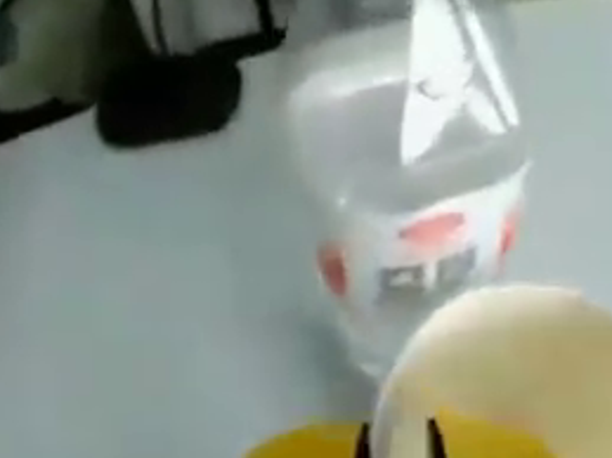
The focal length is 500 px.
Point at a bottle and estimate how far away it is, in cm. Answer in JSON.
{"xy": [409, 147], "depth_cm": 9.3}
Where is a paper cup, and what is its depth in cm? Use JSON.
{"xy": [530, 360], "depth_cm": 12.2}
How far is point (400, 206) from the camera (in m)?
0.098
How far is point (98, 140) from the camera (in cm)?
28.5
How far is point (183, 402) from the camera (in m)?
0.176
